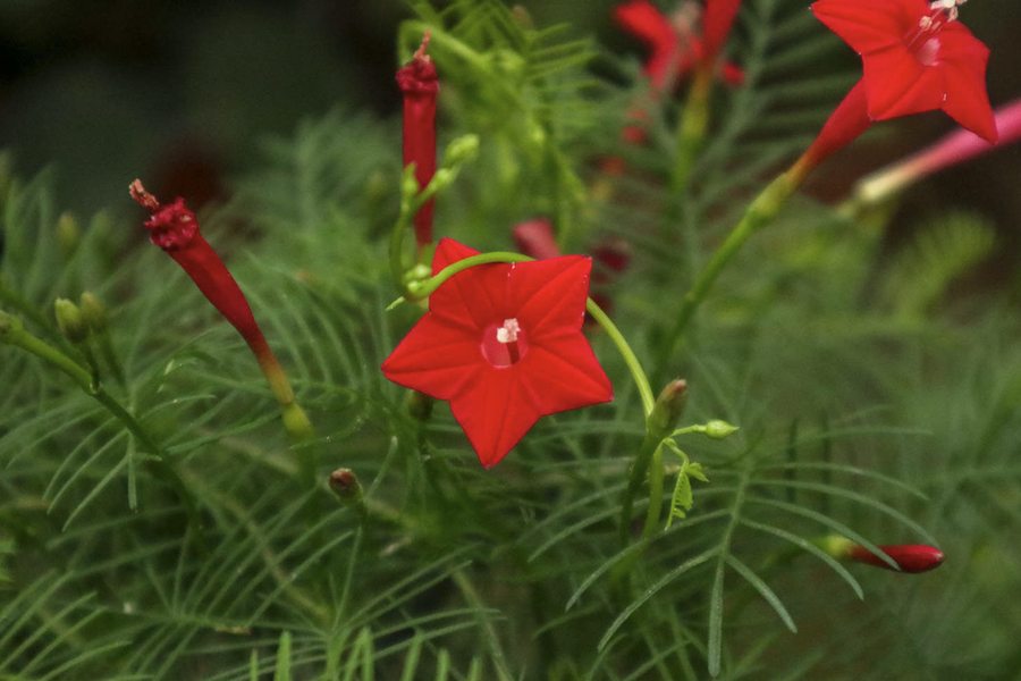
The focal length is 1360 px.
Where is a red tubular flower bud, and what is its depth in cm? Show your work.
Location: (420, 129)
Endpoints: (420, 250), (427, 32)
Size in the image = √((427 − 420)² + (250 − 32)²) = 218 px
Actual size ≈ 2.2 cm
Depth = focal length × actual size / size in the image = 1360 × 2.2 / 218 = 13.7 cm
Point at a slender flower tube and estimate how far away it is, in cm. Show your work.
Location: (225, 300)
Endpoints: (136, 179), (313, 481)
Size in the image = √((313 − 136)² + (481 − 179)²) = 350 px
Actual size ≈ 3.5 cm
Depth = focal length × actual size / size in the image = 1360 × 3.5 / 350 = 13.6 cm
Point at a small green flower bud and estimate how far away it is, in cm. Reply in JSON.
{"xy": [668, 409], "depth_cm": 12.4}
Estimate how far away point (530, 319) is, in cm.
13.3
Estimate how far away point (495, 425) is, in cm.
12.8
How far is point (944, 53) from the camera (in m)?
0.14
